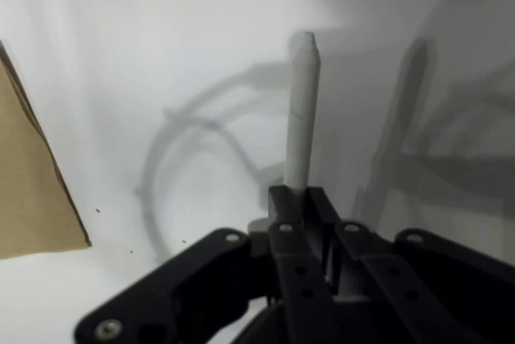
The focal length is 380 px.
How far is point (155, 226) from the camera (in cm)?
28.1
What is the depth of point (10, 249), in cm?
31.5
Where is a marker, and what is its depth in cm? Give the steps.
Position in the image: (303, 106)
Opposite edges: (288, 122), (313, 124)
Size in pixels = √((313 − 288)² + (124 − 122)²) = 25 px
Actual size ≈ 1.0 cm
Depth = focal length × actual size ÷ size in pixels = 380 × 1.0 ÷ 25 = 15.2 cm
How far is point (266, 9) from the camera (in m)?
0.209
